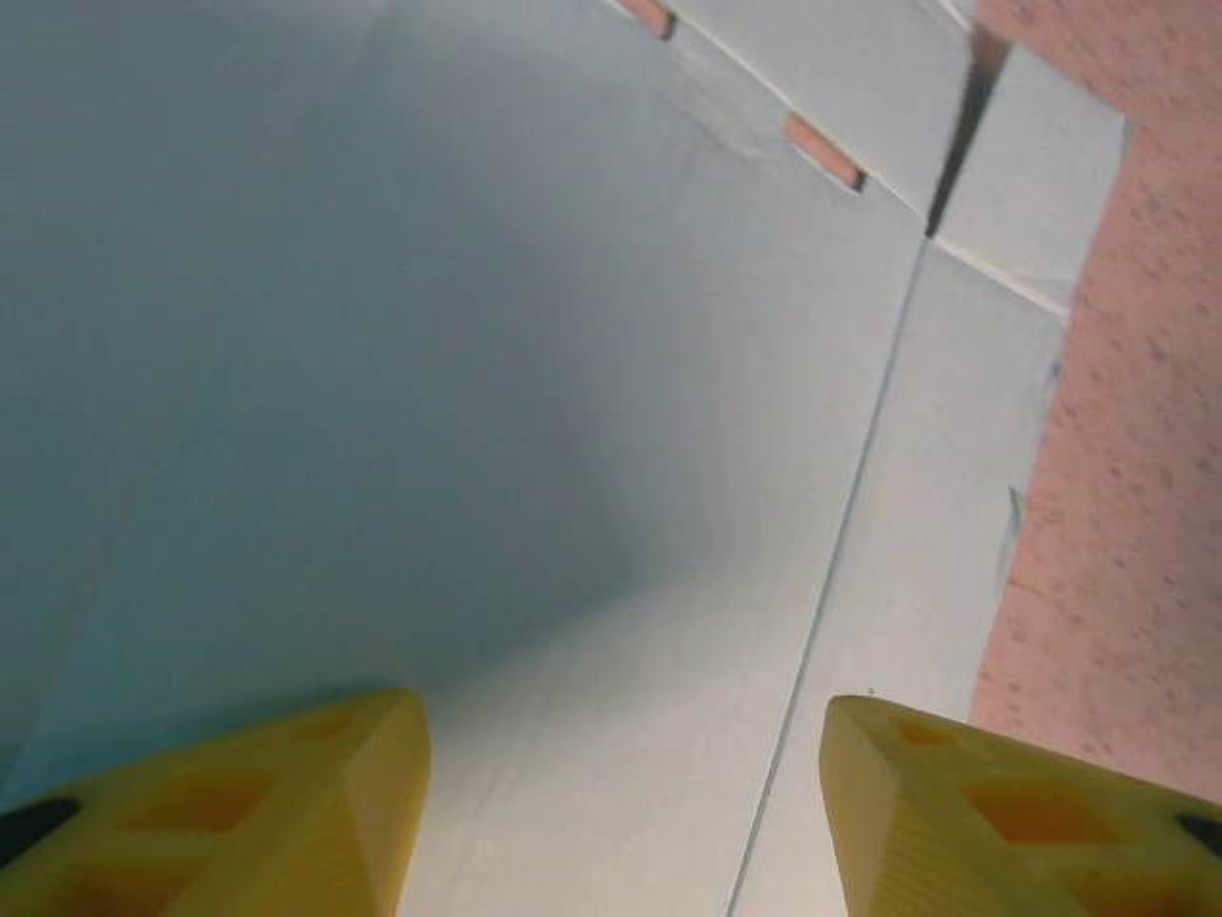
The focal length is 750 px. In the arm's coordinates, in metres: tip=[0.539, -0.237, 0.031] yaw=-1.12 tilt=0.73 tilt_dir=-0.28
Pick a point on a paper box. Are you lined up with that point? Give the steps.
Paper box: at (566, 367)
Going straight down, the gripper lands at: (564, 700)
Gap right in the picture ≈ -0.002 m
Gap up in the picture ≈ 0.047 m
Picture right, in the arm's axes = (cos(yaw), sin(yaw)) = (cos(-1.12), sin(-1.12)) = (0.436, -0.900)
Picture up, in the arm's axes = (-sin(yaw), cos(yaw)) = (0.900, 0.436)
Move = gap right × picture right + gap up × picture up = -0.002 × (0.436, -0.900) + 0.047 × (0.900, 0.436) = (0.041, 0.022) m
New position = tip + move = (0.539, -0.237) + (0.041, 0.022) = (0.580, -0.215) m
Length of the move = √(0.041² + 0.022²) = 0.047 m
Lined up (within 0.02 m)? 0.047 ≥ 0.02, so no
